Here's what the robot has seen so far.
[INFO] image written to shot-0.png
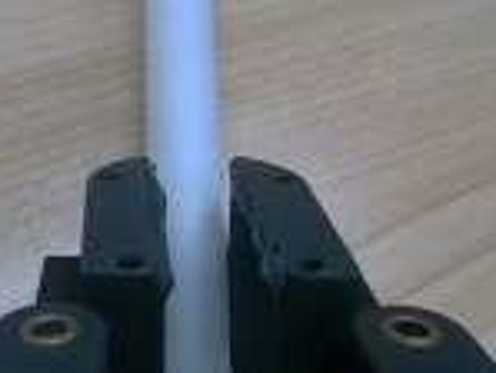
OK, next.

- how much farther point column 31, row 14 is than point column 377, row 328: 0.06 m
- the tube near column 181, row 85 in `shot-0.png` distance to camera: 0.12 m
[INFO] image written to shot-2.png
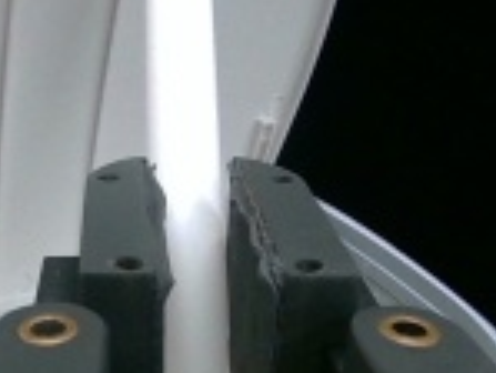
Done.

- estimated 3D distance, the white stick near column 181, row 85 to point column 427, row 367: 0.07 m
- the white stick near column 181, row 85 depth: 0.12 m
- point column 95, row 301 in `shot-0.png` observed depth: 0.08 m
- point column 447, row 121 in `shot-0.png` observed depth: 0.15 m
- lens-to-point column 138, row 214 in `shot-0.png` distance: 0.09 m
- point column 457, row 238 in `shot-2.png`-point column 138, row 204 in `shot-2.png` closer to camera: Point column 138, row 204 in `shot-2.png`
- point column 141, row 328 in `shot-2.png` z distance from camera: 0.08 m
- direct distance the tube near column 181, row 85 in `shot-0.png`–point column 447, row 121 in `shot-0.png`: 0.06 m
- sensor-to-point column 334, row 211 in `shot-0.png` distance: 0.13 m
